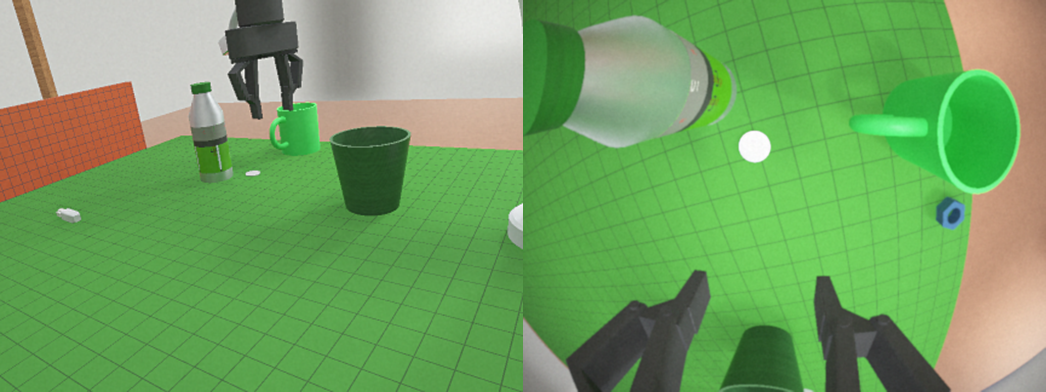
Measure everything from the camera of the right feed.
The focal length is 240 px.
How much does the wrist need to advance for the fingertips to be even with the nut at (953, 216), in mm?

Ignoring sideways offset, the nut at (953, 216) is ahead of the fingertips along the tool axis by 88 millimetres.

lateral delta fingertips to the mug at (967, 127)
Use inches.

Compared with the fingertips, the mug at (967, 127) sits off to the side by 6.0 inches right.

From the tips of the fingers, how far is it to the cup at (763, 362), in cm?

The gap from the gripper tips to the cup at (763, 362) is around 14.1 centimetres.

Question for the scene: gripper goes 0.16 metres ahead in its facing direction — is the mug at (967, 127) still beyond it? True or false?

False.

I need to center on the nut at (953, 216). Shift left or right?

Aligning the TCP with the nut at (953, 216) requires a shift to the right.

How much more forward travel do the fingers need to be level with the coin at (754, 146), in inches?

Looking down the gripper's axis, the fingertips are behind the coin at (754, 146) by 3.6 inches.

